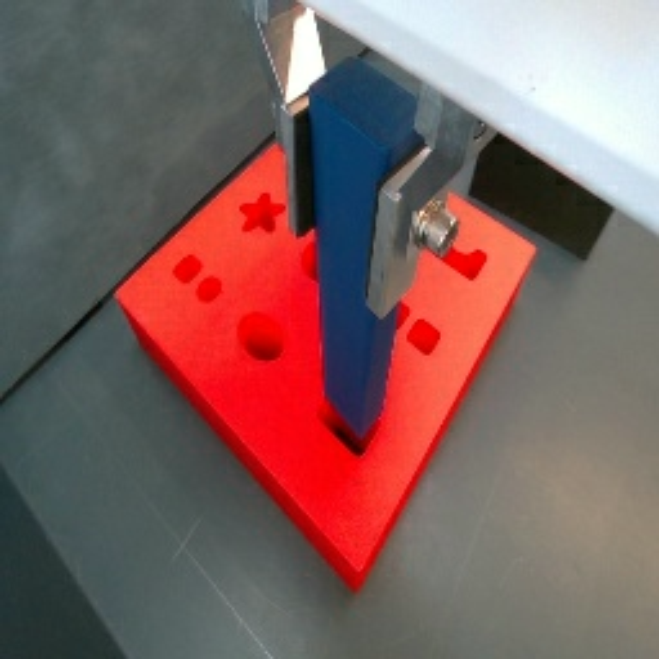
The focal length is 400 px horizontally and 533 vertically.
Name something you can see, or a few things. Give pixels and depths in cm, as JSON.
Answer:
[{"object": "blue bar", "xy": [359, 245], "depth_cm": 14.5}]

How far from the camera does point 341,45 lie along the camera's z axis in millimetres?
510

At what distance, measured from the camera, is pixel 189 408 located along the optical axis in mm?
312

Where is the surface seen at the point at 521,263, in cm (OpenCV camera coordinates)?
(15.1, -3.9, 30.3)

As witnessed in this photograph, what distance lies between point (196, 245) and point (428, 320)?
0.183 m

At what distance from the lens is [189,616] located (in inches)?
9.72

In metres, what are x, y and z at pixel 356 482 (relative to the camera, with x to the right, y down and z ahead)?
(0.020, 0.065, 0.232)

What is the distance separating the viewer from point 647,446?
0.289 m

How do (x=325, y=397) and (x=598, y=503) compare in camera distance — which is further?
(x=598, y=503)

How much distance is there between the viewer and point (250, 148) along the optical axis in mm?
438

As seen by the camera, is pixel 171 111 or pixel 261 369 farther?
pixel 171 111

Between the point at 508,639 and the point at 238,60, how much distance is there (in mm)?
452

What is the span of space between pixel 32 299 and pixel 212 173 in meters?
0.183

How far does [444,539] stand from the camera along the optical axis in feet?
0.867

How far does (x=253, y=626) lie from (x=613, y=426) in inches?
10.89

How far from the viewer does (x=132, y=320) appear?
299mm

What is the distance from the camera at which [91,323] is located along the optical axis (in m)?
0.349

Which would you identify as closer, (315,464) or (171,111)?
(315,464)
